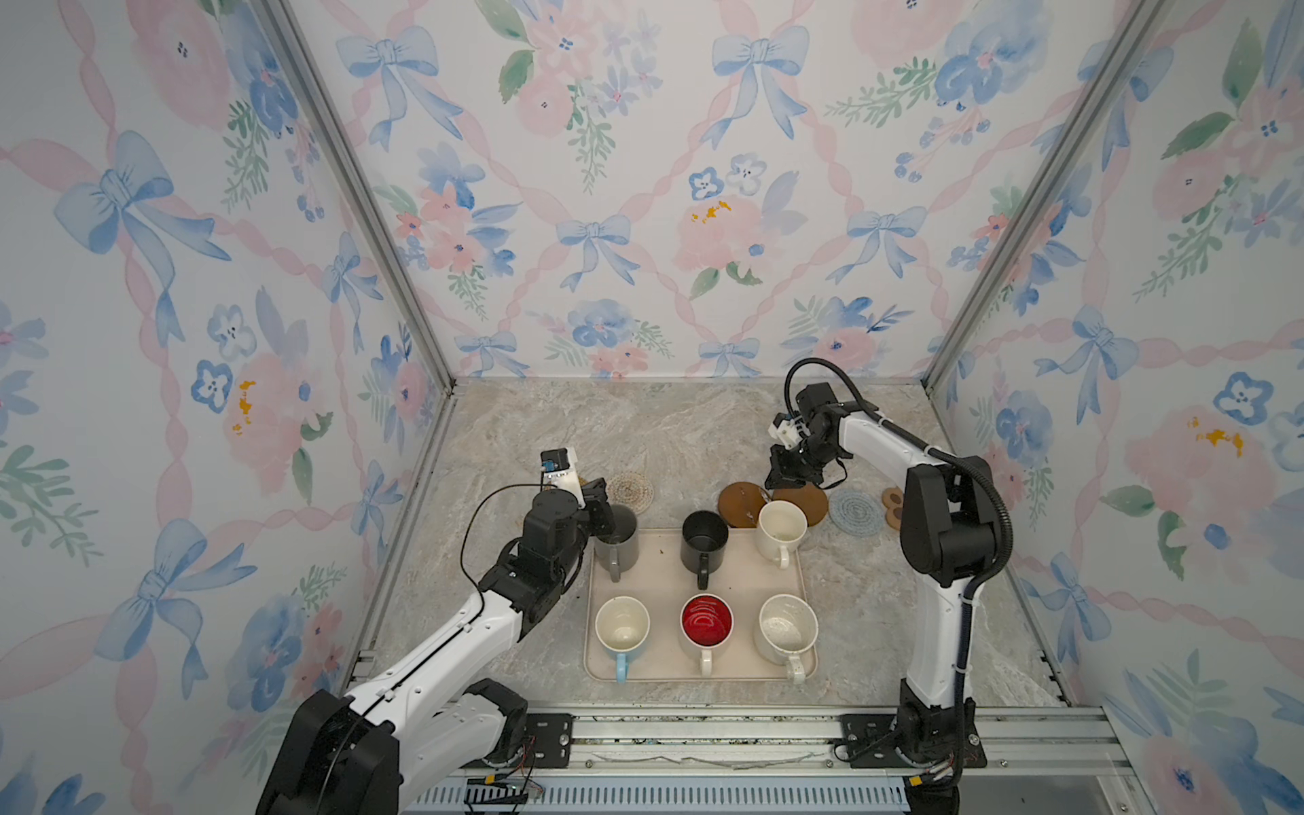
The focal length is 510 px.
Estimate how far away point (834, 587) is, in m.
0.913
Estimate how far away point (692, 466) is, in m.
1.074
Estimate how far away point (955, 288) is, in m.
1.070
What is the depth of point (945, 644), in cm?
61.8
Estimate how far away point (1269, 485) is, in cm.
55.8
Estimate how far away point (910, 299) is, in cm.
109.1
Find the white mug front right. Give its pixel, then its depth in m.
(787, 625), 0.853 m
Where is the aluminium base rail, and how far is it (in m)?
(646, 762), 0.744 m
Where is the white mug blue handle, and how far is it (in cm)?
(622, 625), 84.4 cm
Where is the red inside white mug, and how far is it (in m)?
(707, 619), 0.854 m
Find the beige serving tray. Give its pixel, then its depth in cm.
(746, 578), 91.8 cm
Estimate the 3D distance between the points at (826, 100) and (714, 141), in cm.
18.3
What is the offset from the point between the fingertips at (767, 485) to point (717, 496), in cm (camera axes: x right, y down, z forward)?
-9.6, 2.3, 2.6
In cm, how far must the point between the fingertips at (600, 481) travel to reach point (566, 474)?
11.5
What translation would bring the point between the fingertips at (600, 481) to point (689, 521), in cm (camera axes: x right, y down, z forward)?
15.0, 7.6, 5.3
